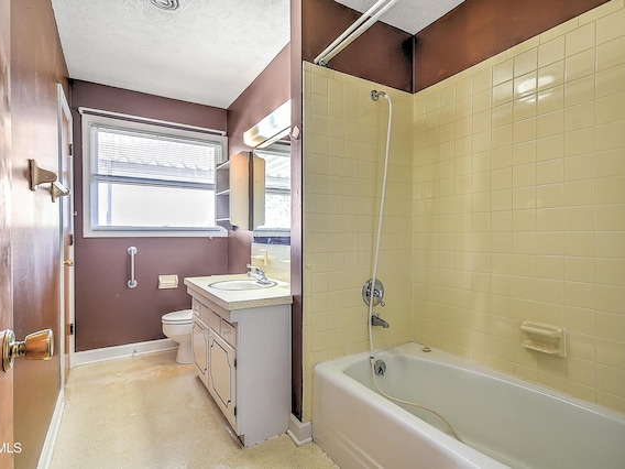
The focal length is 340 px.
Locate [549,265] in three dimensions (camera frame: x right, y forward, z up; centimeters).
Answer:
(111, 159, -15)

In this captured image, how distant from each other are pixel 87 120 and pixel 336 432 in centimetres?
318

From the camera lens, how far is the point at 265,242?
279 centimetres

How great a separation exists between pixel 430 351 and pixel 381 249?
2.27 ft

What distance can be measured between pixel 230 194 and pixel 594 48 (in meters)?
2.59

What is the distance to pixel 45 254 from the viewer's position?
5.80 feet

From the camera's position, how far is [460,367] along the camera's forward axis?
1.85 m

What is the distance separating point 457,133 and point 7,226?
6.72 feet

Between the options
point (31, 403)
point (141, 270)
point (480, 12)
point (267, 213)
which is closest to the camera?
point (31, 403)

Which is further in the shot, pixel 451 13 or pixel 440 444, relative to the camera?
pixel 451 13

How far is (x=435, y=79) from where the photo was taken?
7.09ft

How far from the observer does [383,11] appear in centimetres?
146

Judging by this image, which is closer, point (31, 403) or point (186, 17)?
point (31, 403)

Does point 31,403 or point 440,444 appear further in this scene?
point 31,403

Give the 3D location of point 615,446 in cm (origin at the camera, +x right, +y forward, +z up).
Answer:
(118, 131, -82)

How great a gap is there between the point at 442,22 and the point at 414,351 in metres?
2.05

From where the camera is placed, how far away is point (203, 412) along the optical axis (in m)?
2.22

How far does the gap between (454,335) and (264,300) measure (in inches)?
45.1

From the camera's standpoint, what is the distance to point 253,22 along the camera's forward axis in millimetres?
2222

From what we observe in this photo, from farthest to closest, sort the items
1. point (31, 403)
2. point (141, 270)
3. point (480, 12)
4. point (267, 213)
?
point (141, 270) > point (267, 213) > point (480, 12) > point (31, 403)

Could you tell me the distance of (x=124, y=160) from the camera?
127 inches

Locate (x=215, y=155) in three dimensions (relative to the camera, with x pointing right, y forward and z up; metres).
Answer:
(-1.03, 3.62, 0.83)

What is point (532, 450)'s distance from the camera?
1511 mm
